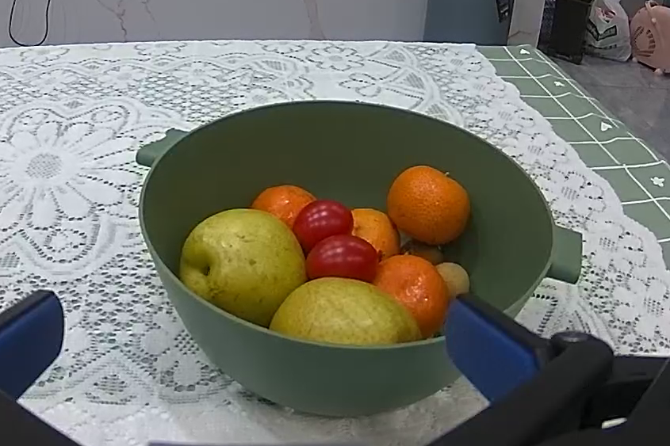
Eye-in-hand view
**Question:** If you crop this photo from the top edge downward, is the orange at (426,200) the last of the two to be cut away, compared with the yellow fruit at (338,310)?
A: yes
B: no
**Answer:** B

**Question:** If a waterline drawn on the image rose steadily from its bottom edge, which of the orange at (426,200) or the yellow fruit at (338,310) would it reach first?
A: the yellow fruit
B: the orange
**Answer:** A

